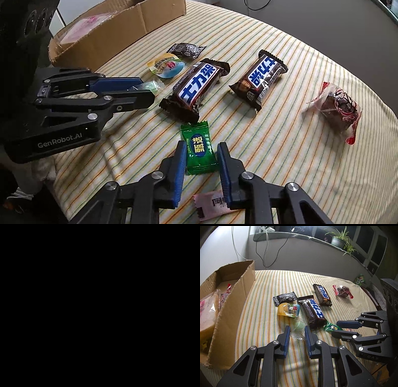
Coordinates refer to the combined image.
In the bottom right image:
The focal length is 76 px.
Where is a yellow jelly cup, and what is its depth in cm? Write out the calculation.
Pixel: (288, 310)
Edges: (277, 308), (299, 311)
Size in pixels = sqrt((299 - 277)^2 + (311 - 308)^2) = 22 px
Physical size: about 4.1 cm
Depth = focal length * physical size / size in pixels = 76 * 4.1 / 22 = 14.2 cm
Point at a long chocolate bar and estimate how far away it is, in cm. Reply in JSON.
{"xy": [313, 313], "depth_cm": 13.9}
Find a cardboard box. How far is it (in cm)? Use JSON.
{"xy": [236, 302], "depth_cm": 9.5}
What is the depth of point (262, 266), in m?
0.505
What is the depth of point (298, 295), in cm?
19.0
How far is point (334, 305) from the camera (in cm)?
19.7
